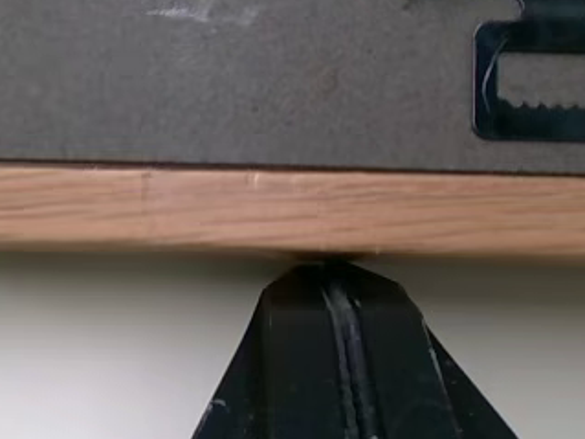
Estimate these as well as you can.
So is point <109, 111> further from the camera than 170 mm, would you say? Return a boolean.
False
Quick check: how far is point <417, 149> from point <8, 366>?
My estimate is 65 mm.
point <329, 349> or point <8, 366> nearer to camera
Point <329, 349>, I think.
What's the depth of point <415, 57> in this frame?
Point <415, 57> sits about 90 mm away.
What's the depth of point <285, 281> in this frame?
Depth: 87 mm.
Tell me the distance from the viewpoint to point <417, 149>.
I'd estimate 89 mm.
